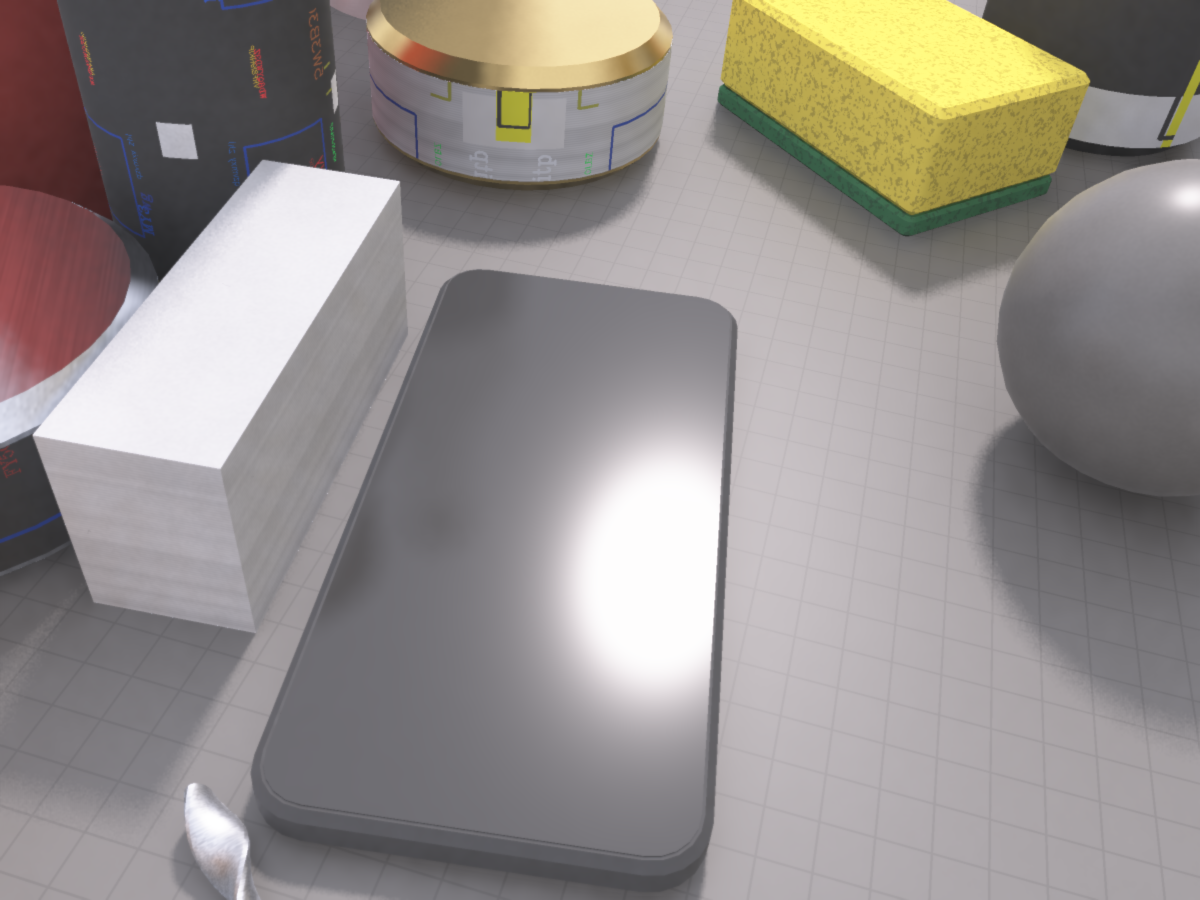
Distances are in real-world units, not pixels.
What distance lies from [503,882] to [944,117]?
0.691 feet

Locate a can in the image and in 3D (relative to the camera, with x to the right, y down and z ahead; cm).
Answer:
[519,86], at (-2.0, -9.1, 28.0)

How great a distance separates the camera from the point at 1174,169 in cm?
20.4

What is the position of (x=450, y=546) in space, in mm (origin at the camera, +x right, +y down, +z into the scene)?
(-26, 17, 196)

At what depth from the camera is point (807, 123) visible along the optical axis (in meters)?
0.318

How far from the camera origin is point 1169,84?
12.74 inches

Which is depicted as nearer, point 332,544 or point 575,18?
point 332,544

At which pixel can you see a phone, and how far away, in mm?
(526, 597), 189 mm

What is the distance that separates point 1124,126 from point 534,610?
25.4 cm

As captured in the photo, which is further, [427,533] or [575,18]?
[575,18]

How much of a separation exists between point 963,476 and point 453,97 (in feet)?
0.514

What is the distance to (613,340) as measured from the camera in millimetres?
244

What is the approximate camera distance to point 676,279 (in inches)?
10.93

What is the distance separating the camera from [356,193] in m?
0.222

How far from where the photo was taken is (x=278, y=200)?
0.218 m

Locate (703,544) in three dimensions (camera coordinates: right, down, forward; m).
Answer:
(0.019, 0.017, 0.201)

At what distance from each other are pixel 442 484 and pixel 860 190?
0.163 meters

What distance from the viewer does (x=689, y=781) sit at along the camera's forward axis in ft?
0.544

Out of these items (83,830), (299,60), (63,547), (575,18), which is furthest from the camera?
(575,18)
